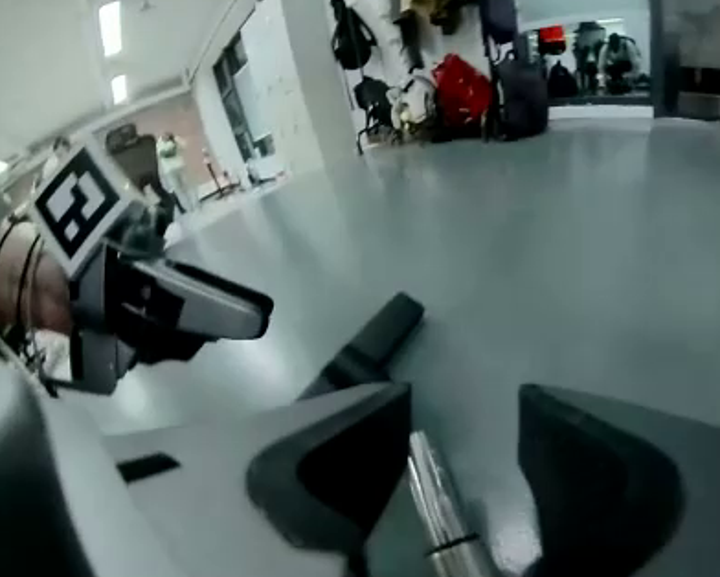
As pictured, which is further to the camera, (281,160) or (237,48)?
(237,48)

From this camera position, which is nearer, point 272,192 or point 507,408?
point 507,408

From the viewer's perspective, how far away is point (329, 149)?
242.3 cm

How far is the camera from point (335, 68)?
7.019ft

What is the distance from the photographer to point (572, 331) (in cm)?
26.4

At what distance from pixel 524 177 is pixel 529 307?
0.565 metres

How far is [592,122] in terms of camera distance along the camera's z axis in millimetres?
1045

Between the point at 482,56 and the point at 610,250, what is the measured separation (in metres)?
1.702

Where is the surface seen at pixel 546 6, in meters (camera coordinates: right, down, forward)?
(1.033, -1.838, 0.945)

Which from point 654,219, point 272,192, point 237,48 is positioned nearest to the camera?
point 654,219

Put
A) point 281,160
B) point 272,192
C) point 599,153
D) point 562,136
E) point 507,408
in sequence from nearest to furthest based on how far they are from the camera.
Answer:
point 507,408 → point 599,153 → point 562,136 → point 272,192 → point 281,160

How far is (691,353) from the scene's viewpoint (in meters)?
0.160

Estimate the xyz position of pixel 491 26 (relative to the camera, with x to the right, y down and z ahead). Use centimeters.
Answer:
(53.2, -127.8, 88.2)

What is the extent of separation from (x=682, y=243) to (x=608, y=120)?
1508 mm

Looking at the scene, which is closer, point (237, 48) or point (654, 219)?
point (654, 219)

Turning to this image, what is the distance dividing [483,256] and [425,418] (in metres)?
0.299

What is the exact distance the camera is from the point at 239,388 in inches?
17.14

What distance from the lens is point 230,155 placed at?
240.51 inches

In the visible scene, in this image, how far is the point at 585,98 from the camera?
1126 millimetres

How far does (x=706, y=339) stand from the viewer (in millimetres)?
155

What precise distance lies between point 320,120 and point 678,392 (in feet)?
9.042

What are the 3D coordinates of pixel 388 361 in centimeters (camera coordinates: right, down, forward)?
(3.3, 9.3, 35.7)

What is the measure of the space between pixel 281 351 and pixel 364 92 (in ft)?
6.248
